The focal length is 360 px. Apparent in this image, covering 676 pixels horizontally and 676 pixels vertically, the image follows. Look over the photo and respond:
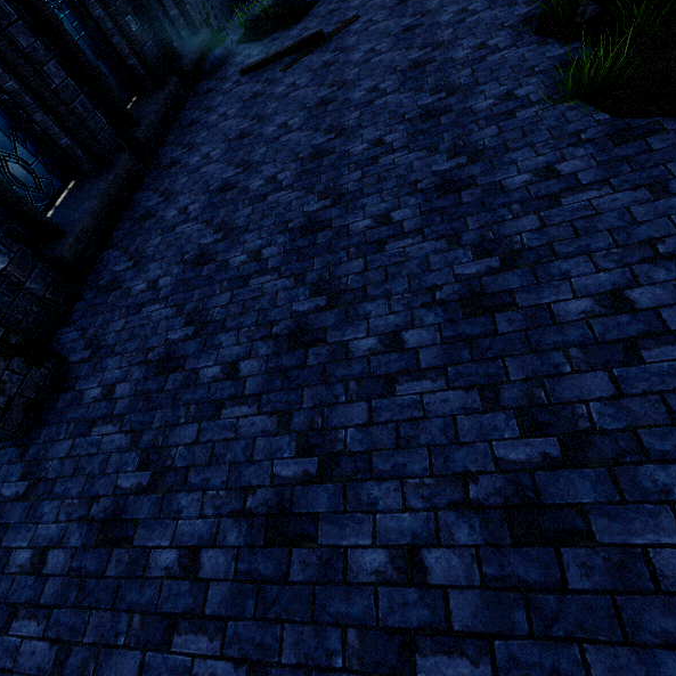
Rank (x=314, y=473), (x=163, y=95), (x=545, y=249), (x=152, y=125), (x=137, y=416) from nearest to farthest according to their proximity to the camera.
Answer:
(x=314, y=473), (x=545, y=249), (x=137, y=416), (x=152, y=125), (x=163, y=95)

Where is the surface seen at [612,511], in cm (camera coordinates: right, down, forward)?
(139, 88, 187)

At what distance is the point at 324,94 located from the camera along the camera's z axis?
19.6 feet

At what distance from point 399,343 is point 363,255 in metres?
1.11

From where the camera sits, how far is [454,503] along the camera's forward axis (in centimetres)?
213

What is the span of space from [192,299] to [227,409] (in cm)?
166

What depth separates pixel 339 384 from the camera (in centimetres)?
284

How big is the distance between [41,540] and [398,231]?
414 cm

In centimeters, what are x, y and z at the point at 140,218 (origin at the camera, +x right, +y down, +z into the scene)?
(-319, -193, 586)

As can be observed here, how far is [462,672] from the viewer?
5.69 ft

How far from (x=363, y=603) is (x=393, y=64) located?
22.3ft

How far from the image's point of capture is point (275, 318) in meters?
3.49

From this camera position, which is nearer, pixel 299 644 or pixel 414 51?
pixel 299 644

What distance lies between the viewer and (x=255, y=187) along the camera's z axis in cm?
506

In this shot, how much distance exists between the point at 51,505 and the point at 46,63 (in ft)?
20.1

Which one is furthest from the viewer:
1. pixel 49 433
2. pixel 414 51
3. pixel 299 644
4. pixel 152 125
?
pixel 152 125

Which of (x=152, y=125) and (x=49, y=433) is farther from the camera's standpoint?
(x=152, y=125)

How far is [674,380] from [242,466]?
2.80 metres

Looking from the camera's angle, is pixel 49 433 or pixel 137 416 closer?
pixel 137 416

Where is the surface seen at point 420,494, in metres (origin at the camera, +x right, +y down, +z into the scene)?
(0.50, 0.95, 2.22)

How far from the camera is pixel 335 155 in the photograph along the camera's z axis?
476 centimetres

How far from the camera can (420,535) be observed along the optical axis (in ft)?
6.89

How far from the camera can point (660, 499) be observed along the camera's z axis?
1.83 m
